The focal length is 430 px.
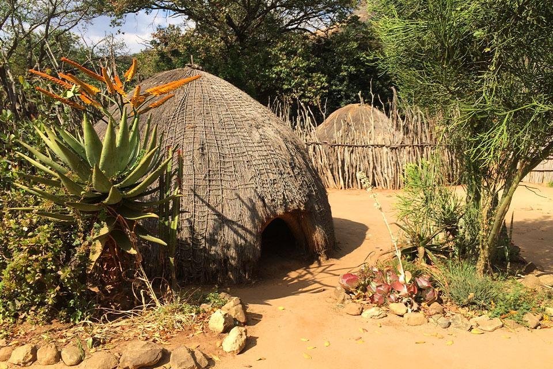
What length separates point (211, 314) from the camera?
389 cm

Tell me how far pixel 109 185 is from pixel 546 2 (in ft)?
13.1

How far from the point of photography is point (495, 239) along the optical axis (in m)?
4.78

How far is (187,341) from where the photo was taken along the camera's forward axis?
11.5 feet

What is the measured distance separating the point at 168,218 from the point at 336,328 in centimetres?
193

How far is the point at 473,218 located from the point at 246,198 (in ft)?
8.46

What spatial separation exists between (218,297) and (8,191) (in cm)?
216

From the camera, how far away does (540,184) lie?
11.7m

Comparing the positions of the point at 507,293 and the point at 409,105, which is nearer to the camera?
the point at 507,293

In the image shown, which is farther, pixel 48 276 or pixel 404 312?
pixel 404 312

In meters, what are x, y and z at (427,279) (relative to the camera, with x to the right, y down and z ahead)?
(1.58, 1.00, 4.48)

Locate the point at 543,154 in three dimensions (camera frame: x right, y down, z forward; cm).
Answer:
(258, -29, 413)

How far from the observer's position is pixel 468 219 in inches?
190

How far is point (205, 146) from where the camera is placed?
5098mm

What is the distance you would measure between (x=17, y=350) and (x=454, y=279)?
406 centimetres

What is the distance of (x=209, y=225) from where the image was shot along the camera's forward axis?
4746 mm

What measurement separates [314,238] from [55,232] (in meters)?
3.20

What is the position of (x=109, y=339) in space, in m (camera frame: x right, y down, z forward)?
(-1.35, 1.25, 3.45)

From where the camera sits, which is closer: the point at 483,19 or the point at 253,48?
the point at 483,19

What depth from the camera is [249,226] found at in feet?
16.1

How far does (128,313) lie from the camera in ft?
12.8

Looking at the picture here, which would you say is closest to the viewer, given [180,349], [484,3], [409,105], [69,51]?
[180,349]

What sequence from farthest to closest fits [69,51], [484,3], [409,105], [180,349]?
1. [69,51]
2. [409,105]
3. [484,3]
4. [180,349]
